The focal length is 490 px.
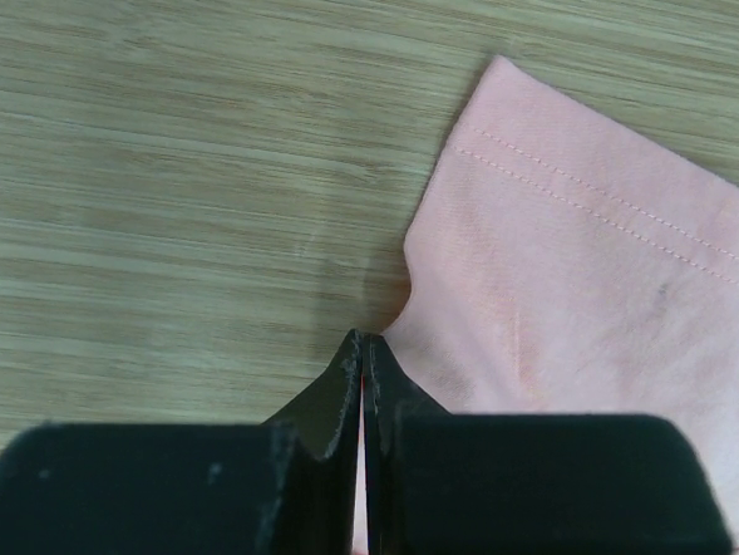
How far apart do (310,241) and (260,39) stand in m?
0.055

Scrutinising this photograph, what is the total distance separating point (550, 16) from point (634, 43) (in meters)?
0.026

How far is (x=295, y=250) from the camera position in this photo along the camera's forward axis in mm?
143

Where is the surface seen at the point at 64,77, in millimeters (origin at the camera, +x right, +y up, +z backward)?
(-78, 51, -126)

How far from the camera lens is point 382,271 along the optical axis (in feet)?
0.482

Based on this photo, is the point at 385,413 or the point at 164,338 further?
the point at 164,338

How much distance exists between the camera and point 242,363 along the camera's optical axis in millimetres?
151

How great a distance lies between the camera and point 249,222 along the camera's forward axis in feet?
0.459

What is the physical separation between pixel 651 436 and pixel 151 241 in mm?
135

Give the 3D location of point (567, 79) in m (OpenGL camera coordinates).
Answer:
(0.055, 0.055, -0.136)

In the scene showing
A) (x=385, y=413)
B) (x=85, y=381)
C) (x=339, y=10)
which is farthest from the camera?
(x=85, y=381)

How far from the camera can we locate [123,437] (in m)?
0.033

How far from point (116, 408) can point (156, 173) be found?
0.242ft

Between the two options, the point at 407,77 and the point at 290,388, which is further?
the point at 290,388

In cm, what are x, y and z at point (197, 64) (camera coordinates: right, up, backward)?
(-4.5, 5.5, -12.8)

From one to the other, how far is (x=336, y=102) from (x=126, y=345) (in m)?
0.094

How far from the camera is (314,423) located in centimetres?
8.0

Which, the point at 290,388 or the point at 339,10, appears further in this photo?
the point at 290,388

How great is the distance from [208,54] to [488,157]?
0.262 ft

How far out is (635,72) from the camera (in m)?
0.137

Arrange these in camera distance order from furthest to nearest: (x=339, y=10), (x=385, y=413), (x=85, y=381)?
(x=85, y=381) > (x=339, y=10) > (x=385, y=413)

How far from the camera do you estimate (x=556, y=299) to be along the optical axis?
15.3 cm

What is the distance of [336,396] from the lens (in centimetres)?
9.4
